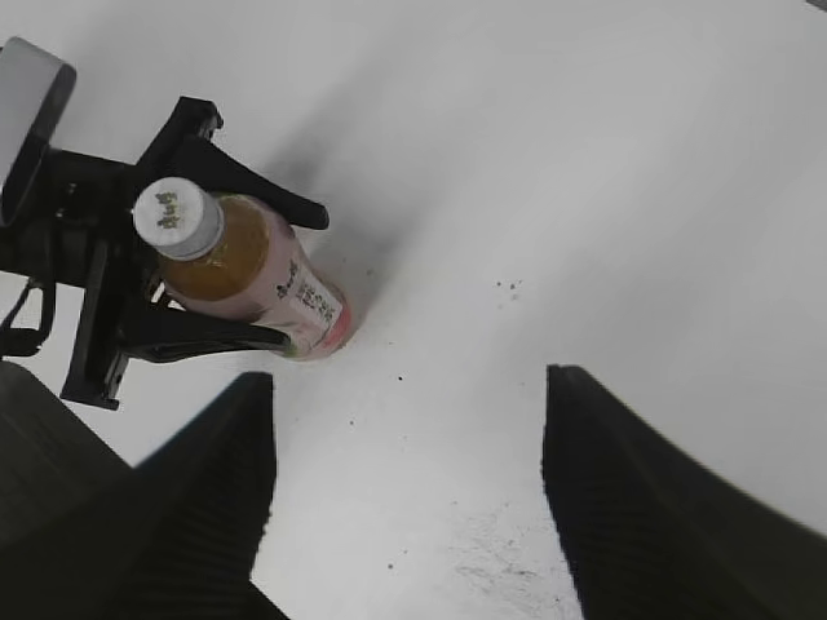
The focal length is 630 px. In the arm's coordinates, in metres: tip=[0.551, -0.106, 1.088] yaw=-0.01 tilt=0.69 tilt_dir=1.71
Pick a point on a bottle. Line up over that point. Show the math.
Bottle: pixel (265, 265)
Spot straight below the gripper: (459, 440)
Error right in the image ≈ -0.080 m
Error up in the image ≈ 0.074 m
Image right, in the arm's axes = (cos(yaw), sin(yaw)) = (cos(-0.01), sin(-0.01)) = (1.000, -0.010)
Image up, in the arm's axes = (-sin(yaw), cos(yaw)) = (0.010, 1.000)
Move = error right × image right + error up × image up = -0.080 × (1.000, -0.010) + 0.074 × (0.010, 1.000) = (-0.079, 0.075) m
Target = tip + move = (0.551, -0.106) + (-0.079, 0.075) = (0.472, -0.031) m
Distance to move = √((-0.079)² + 0.075²) = 0.109 m
Lined up before the move (within 0.02 m)? 0.109 ≥ 0.02, so no
